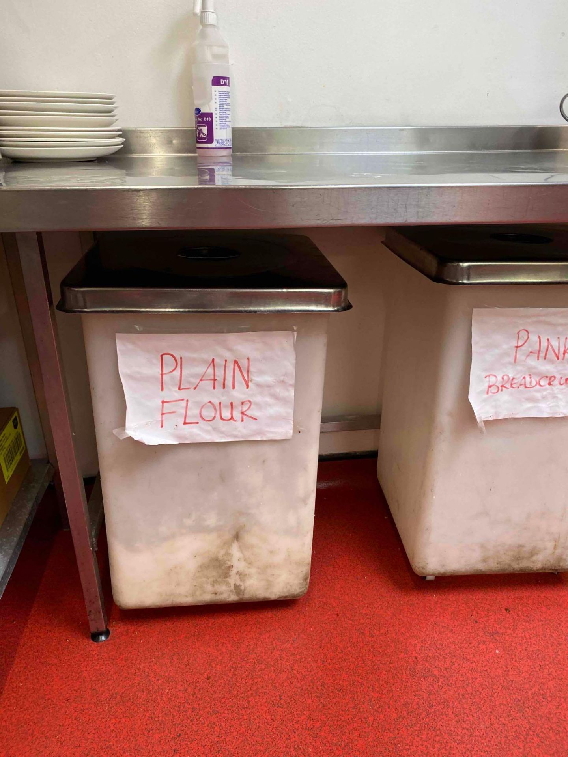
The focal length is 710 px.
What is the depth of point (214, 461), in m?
1.249
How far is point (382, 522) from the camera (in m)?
1.679
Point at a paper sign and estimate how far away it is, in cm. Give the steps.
Location: (208, 386)
Edge pixels: (123, 386), (292, 385)
Apparent span = √((292 − 123)² + (386 − 385)²) = 169 px
Physical span ≈ 28.2 cm
Distance from the camera = focal length × physical span / apparent span = 710 × 28.2 / 169 = 118.5 cm
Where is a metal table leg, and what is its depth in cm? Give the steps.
Location: (61, 426)
Edge pixels: (28, 232), (101, 638)
Apparent span = √((101 − 28)² + (638 − 232)²) = 413 px
Physical span ≈ 67.4 cm
Distance from the camera = focal length × physical span / apparent span = 710 × 67.4 / 413 = 115.9 cm
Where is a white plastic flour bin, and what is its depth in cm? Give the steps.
Location: (206, 483)
Edge pixels: (203, 235), (212, 601)
Apparent span = √((212 − 203)² + (601 − 235)²) = 366 px
Physical span ≈ 64.8 cm
Distance from the camera = focal length × physical span / apparent span = 710 × 64.8 / 366 = 125.7 cm
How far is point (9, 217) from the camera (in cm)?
99.3
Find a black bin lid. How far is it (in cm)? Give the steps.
Location: (203, 274)
Edge pixels: (69, 274), (344, 281)
Apparent span = √((344 − 69)² + (281 − 274)²) = 275 px
Physical span ≈ 45.6 cm
Distance from the camera = focal length × physical span / apparent span = 710 × 45.6 / 275 = 117.7 cm
